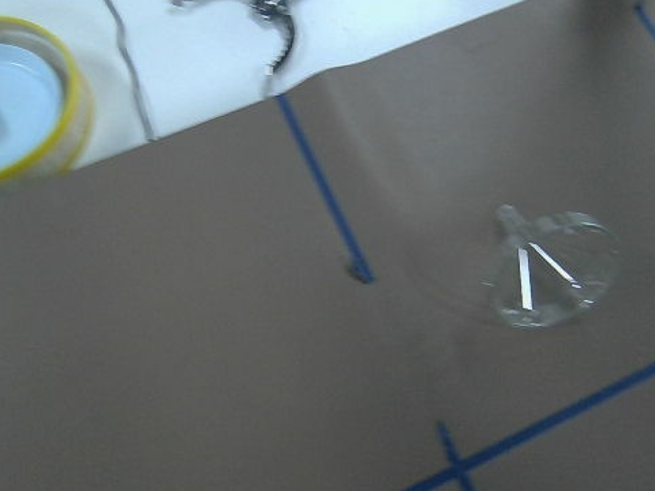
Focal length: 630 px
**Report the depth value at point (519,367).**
55.3 cm

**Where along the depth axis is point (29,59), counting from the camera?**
66.9 cm

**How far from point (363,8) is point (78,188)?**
42.0 cm

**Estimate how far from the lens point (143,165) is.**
60.3 cm

